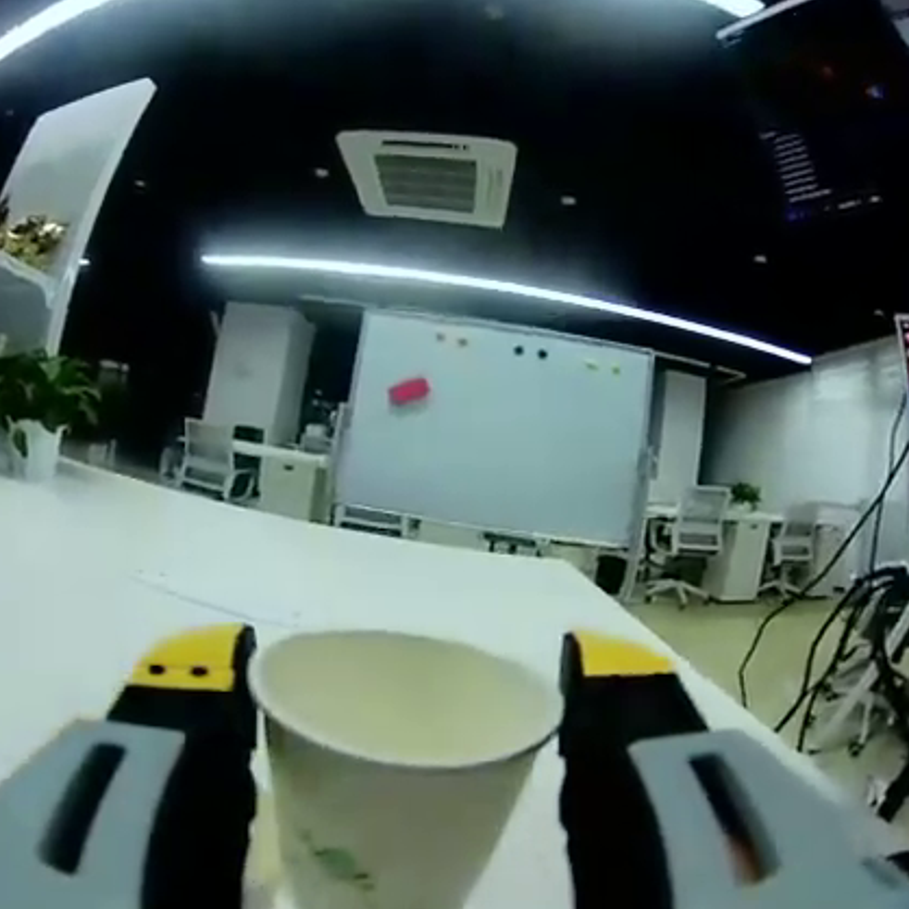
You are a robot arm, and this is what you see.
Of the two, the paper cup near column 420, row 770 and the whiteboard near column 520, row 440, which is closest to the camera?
the paper cup
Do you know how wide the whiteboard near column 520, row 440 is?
23.6 inches
